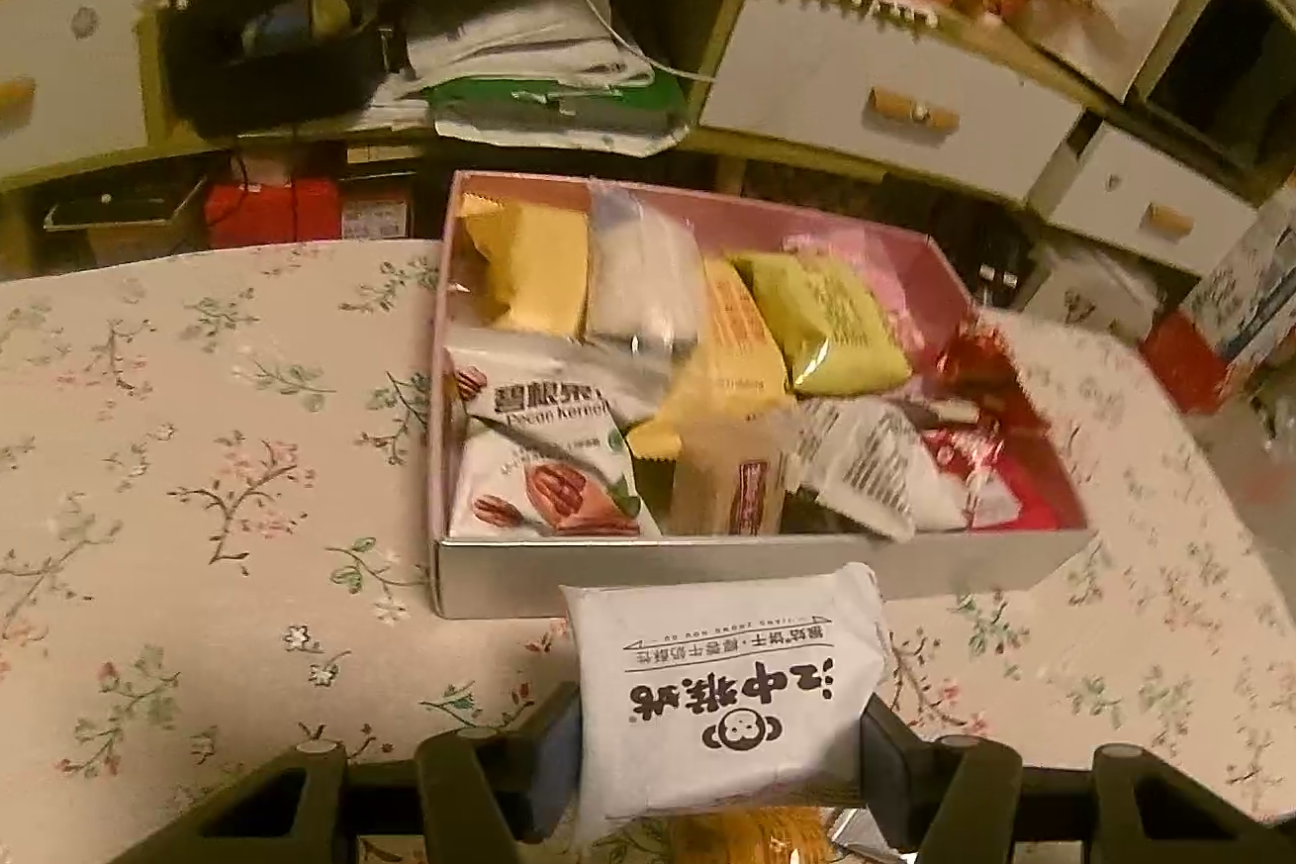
Is the white packet at (731,699) less than 0.1 metres in width?
A: Yes
B: No
A
Horizontal direction for moving the orange packet at (751,857) to the floral cloth at (196,501)? (left/right)
A: left
B: right
A
Suppose the floral cloth at (196,501) doesn't move. Would the white packet at (731,699) have to travel farther from the camera or closer to the camera to reach it?
A: farther
B: closer
A
For the white packet at (731,699) to end up at the floral cloth at (196,501), does it shift right or left?
A: right
B: left
B
Up or down: where is the white packet at (731,699) in the image relative to the floral cloth at (196,501)?
A: down
B: up
A
The white packet at (731,699) doesn't move. Which direction in the frame, up or down, does the orange packet at (751,857) have to travel to reach it?
A: up
B: down
A
